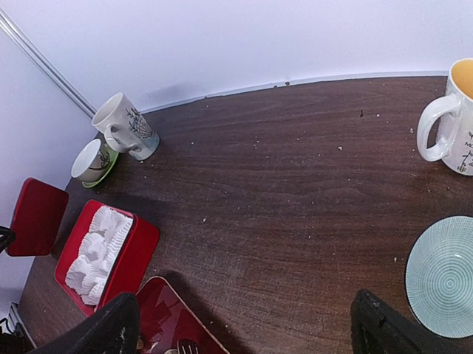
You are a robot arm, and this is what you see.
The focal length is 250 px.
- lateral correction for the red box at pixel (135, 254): left
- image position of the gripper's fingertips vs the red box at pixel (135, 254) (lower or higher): lower
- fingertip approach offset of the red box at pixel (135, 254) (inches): 8
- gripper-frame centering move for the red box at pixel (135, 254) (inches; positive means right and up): [-6, -6]
